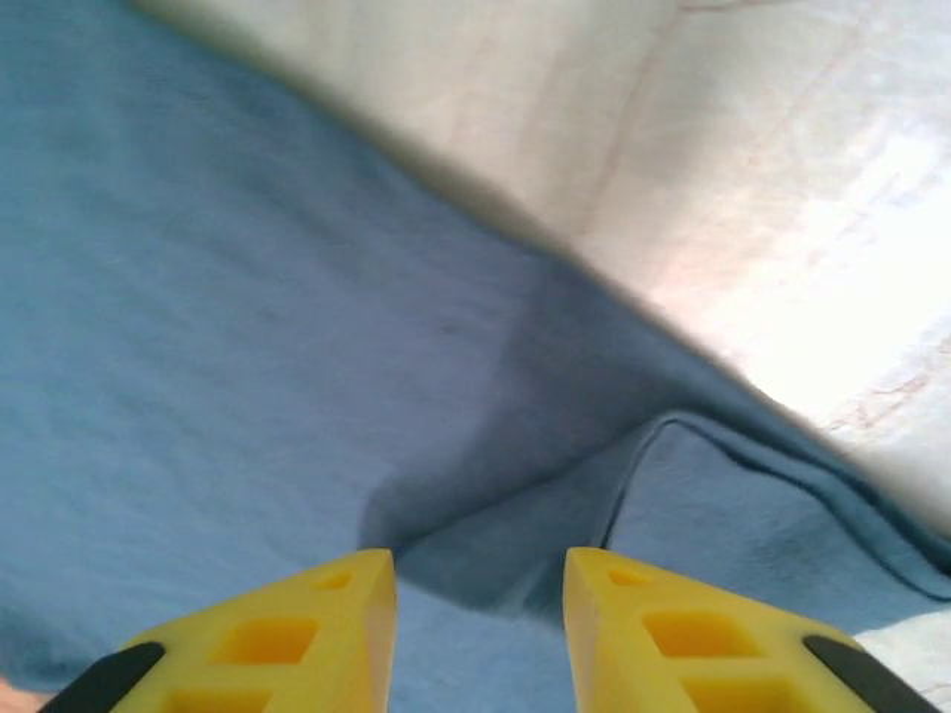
How far must I translate sideways so my jaws align with the blue fabric at pixel (223, 372)?
A. 7 cm left
B. 7 cm right
Answer:
A
Along the approach vector, what's the offset from the TCP to the blue fabric at pixel (223, 372)?
A. 26 cm
B. 5 cm
C. 15 cm
D. 8 cm
Answer:
D
